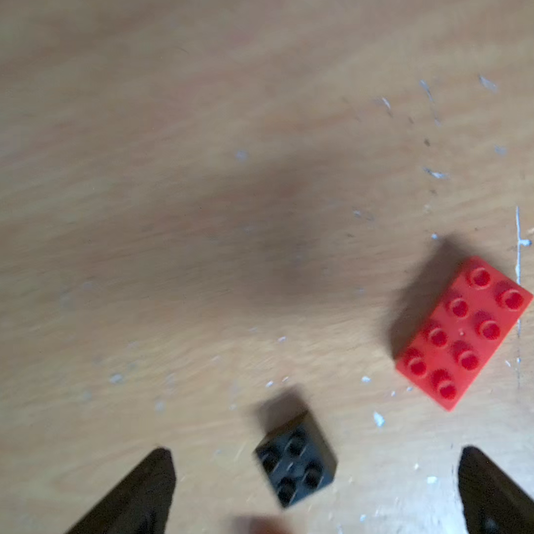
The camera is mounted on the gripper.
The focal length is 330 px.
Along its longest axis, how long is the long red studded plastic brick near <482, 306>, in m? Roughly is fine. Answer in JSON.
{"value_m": 0.06}

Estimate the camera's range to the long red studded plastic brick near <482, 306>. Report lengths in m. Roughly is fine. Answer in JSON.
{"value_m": 0.15}

